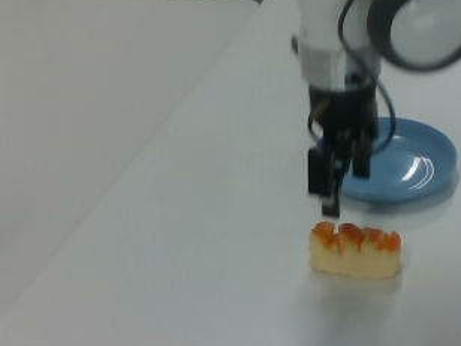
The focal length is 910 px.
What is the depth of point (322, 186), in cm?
102.9
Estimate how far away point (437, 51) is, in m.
0.831
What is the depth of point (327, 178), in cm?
100.4
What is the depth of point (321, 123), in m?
1.010
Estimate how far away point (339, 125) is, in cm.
99.9
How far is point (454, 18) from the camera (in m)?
0.814
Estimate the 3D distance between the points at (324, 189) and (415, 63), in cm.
21.9
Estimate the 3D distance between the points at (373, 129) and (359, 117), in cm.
10.9
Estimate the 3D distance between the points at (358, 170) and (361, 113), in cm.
14.3
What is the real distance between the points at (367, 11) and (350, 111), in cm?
11.3
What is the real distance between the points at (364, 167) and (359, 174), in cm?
1.4
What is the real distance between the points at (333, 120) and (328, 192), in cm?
8.0
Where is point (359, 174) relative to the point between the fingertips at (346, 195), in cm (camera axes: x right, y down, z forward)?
2.0, -2.6, 2.9
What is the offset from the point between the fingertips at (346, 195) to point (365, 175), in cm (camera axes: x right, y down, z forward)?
2.7, -2.4, 2.5
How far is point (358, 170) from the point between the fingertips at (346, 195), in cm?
4.5
